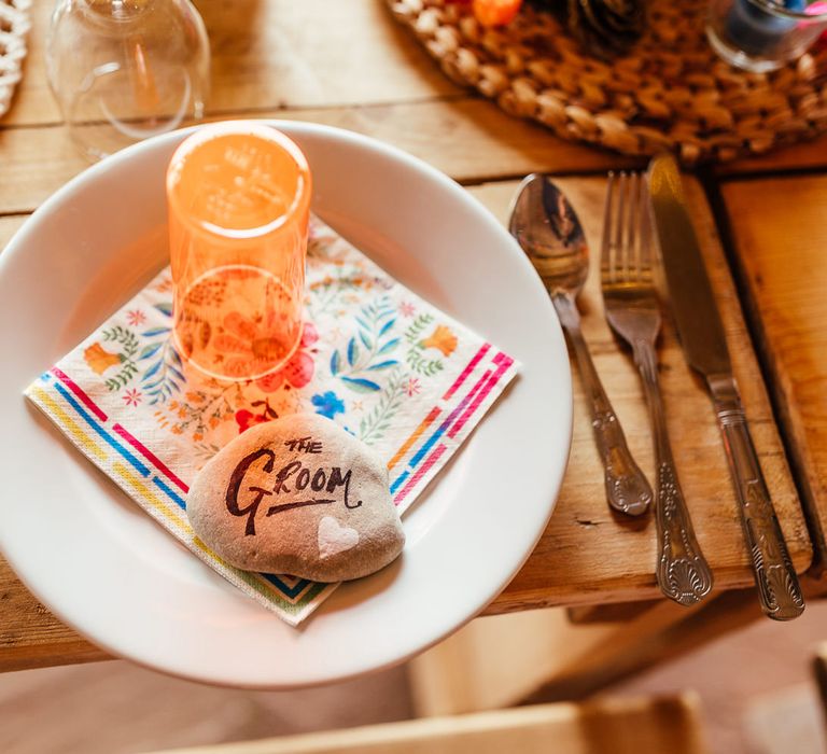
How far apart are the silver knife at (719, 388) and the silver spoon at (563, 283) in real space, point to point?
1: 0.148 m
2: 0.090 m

2: 0.090 m

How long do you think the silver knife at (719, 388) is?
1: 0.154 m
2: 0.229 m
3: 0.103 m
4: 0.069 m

2: 0.229 m

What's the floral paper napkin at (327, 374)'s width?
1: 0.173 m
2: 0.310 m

1: 0.173 m

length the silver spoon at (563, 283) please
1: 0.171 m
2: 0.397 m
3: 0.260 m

1: 0.171 m

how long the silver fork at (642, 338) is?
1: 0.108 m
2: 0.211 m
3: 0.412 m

2: 0.211 m

